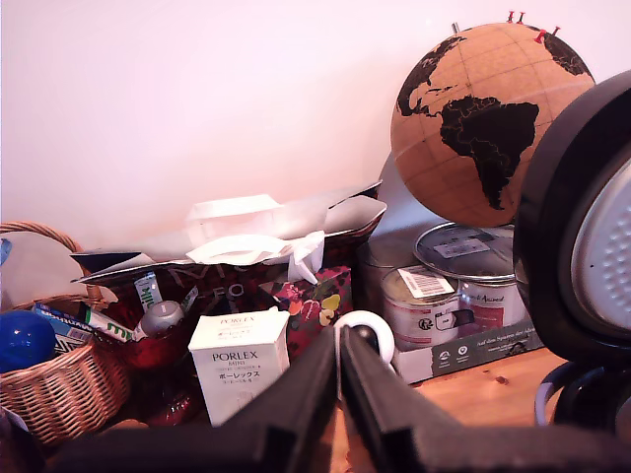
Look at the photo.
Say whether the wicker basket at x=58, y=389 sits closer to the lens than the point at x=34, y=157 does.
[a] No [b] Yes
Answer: b
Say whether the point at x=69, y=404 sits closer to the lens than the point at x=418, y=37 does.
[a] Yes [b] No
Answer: a
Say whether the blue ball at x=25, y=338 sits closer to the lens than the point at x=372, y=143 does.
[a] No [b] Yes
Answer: b
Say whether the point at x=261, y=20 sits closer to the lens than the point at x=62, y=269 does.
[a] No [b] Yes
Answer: b
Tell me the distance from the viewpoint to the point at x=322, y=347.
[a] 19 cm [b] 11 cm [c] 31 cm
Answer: b
